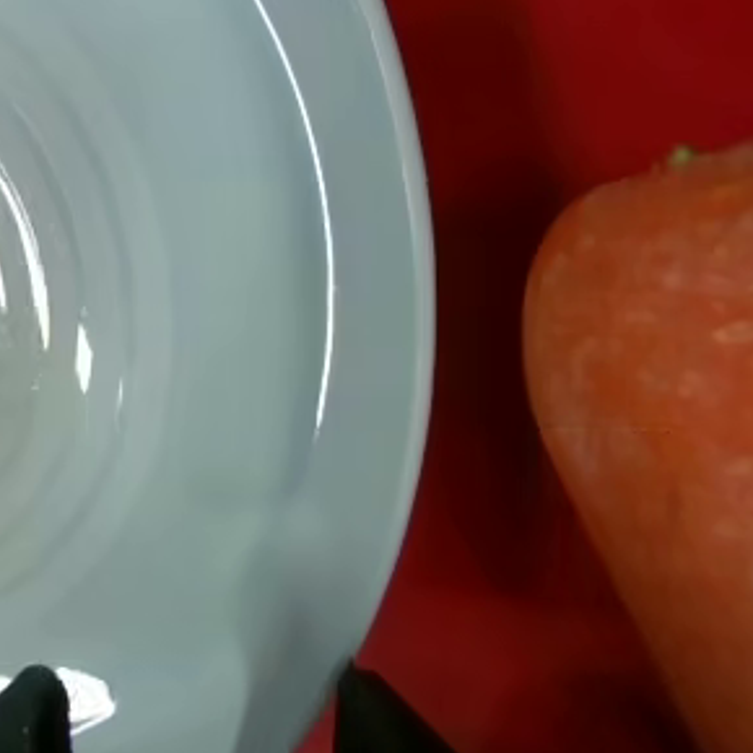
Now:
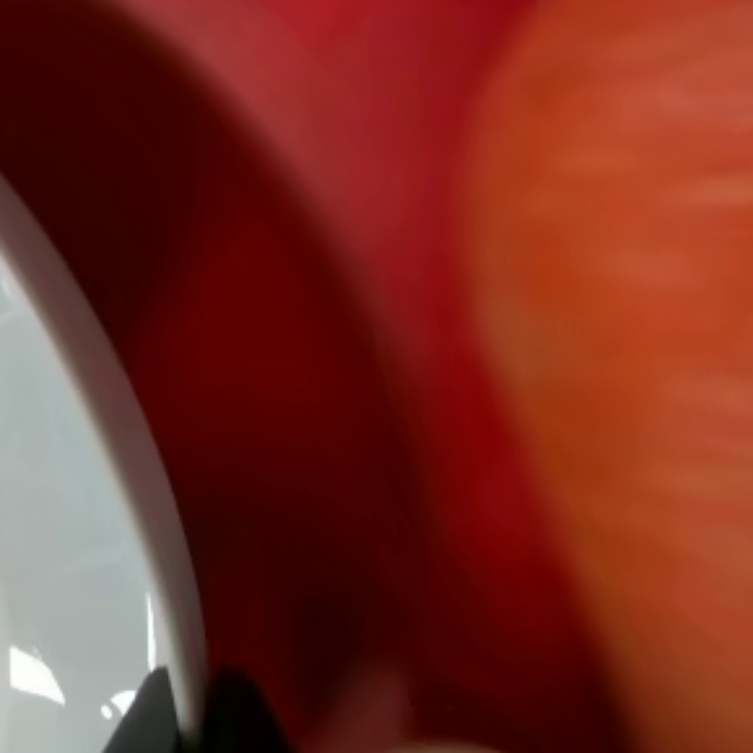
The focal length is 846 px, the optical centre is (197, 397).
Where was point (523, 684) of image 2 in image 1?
out of view
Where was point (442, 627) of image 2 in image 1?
[524, 709]
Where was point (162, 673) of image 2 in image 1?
on the gripper
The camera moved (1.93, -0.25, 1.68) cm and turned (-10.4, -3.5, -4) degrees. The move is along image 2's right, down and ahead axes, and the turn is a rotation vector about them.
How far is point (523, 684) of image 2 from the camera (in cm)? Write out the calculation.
Match in image 1: out of view, so can't triangulate
Estimated depth ~ 9.2 cm
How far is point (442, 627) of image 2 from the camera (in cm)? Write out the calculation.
Match in image 1: (524, 709)
Lens distortion: small
Without the rotation = (524, 709) rotated by (10.4, 3.5, 4) degrees = (549, 572)
Parallax in x = 549 - 442 = 107 px
Pixels from centre = 549 - 197 = 352 px
Depth = (focal length * move right - pixels from centre * move ahead) / parallax = (846 * 1.93 - 352 * 1.68) / 107 = (1632.78 - 591.36) / 107 = 1041.42 / 107 = 9.7 cm
